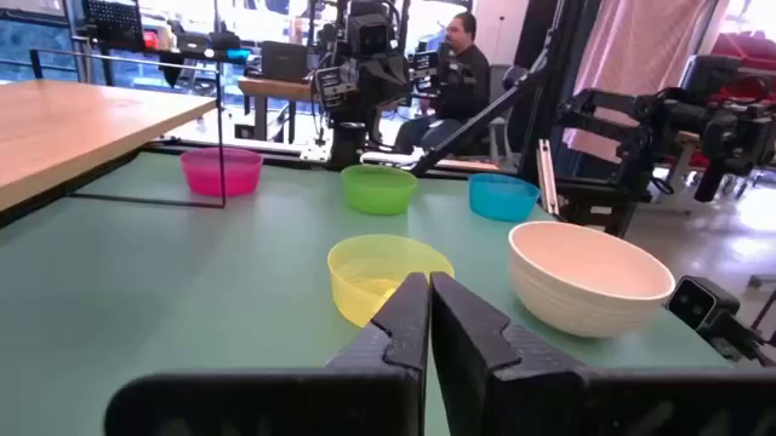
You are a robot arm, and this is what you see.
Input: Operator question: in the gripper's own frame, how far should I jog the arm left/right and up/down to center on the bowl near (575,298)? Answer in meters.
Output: 0.142 meters to the right, then 0.115 meters down
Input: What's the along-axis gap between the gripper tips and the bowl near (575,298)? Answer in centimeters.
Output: 18.8 centimeters
